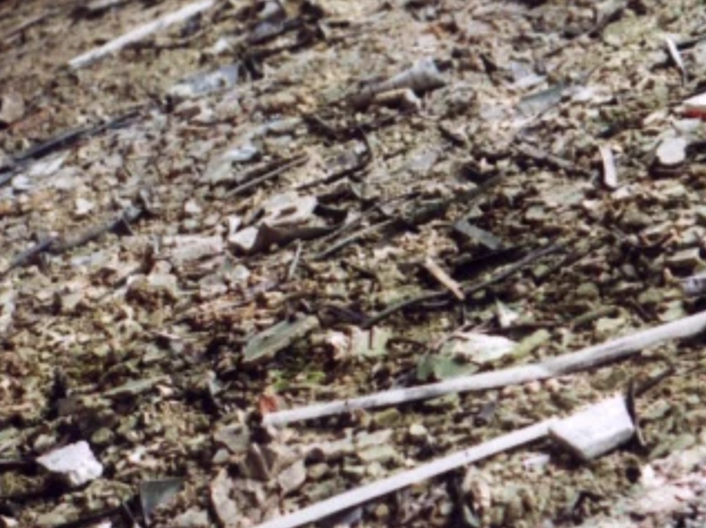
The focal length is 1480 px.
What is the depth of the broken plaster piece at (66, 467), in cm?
378.3
